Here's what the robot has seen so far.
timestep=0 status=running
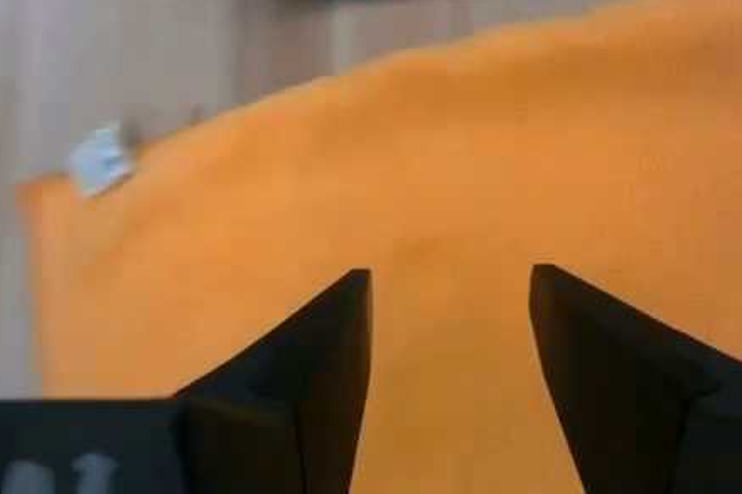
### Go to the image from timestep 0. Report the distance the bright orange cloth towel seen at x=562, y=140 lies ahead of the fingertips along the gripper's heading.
4.9 centimeters

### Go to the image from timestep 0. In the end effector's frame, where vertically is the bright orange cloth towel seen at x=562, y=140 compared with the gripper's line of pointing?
1.9 centimeters up

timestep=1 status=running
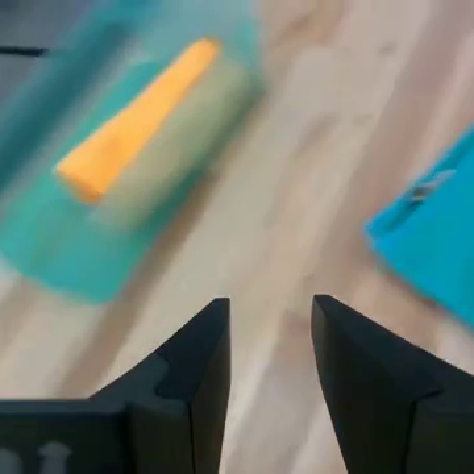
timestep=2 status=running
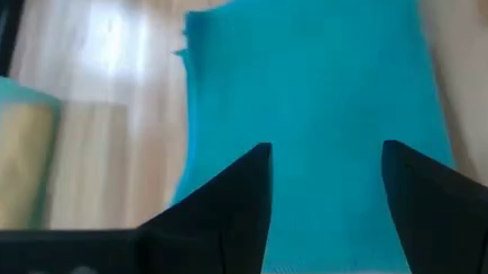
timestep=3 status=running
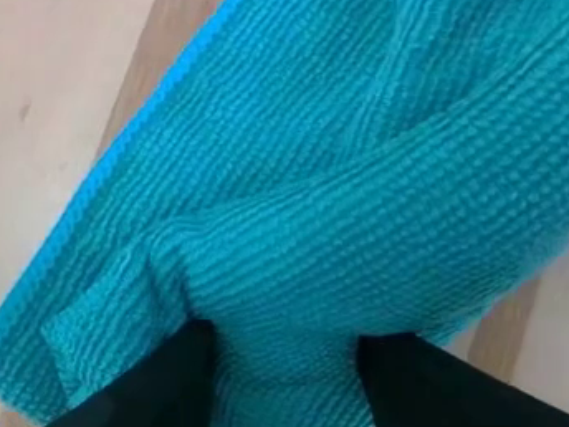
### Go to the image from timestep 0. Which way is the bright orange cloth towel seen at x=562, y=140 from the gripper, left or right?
right

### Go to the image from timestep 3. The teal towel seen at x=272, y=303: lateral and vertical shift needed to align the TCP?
0.4 centimeters to the left, then 1.6 centimeters up

